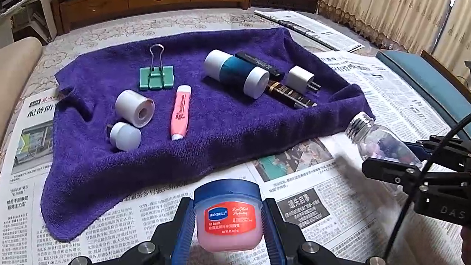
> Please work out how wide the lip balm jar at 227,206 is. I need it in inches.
Roughly 1.3 in.
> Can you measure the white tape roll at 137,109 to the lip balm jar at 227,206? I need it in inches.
Roughly 5.6 in.
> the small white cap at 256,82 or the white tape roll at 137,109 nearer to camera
The white tape roll.
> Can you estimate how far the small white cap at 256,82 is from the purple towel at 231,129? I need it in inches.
Roughly 3.5 in.
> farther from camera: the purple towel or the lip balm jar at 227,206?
The purple towel.
